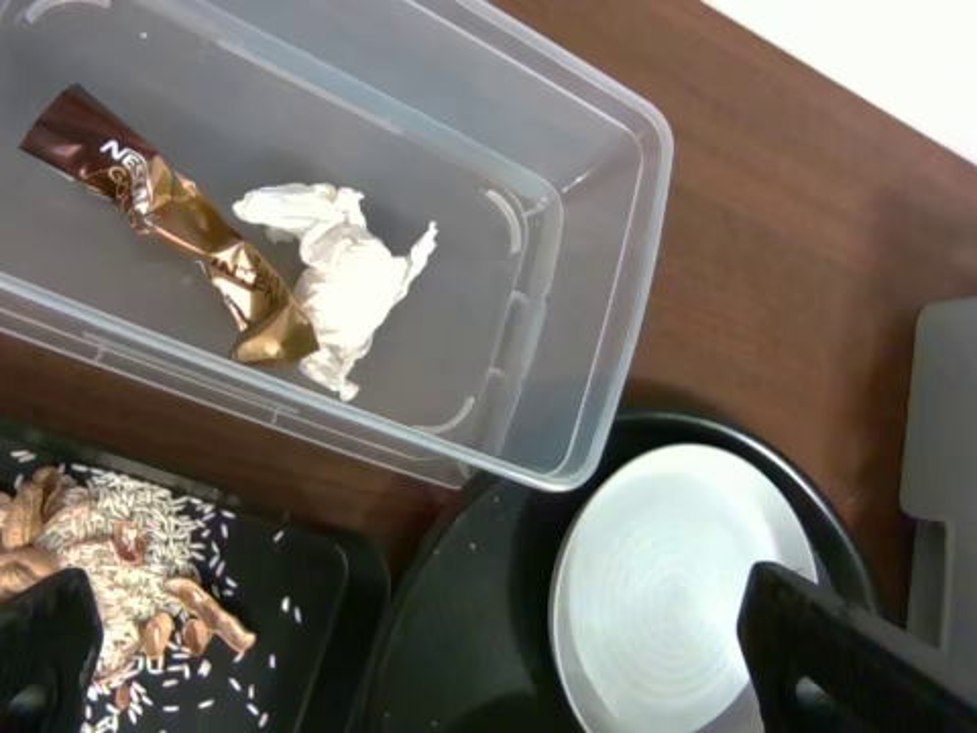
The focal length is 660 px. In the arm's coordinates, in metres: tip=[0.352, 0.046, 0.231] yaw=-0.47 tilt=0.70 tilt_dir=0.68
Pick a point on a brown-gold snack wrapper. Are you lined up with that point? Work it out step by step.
Brown-gold snack wrapper: pixel (82, 141)
Where the gripper would land if lowered straight down: (257, 517)
Gap right in the picture ≈ -0.085 m
Gap up in the picture ≈ 0.156 m
Picture right, in the arm's axes = (cos(yaw), sin(yaw)) = (cos(-0.47), sin(-0.47)) = (0.892, -0.453)
Picture up, in the arm's axes = (-sin(yaw), cos(yaw)) = (0.453, 0.892)
Move = gap right × picture right + gap up × picture up = -0.085 × (0.892, -0.453) + 0.156 × (0.453, 0.892) = (-0.005, 0.178) m
Goal = tip + move = (0.352, 0.046) + (-0.005, 0.178) = (0.347, 0.224) m
Distance to move = √((-0.005)² + 0.178²) = 0.178 m
Lined up (within 0.02 m)? 0.178 ≥ 0.02, so no
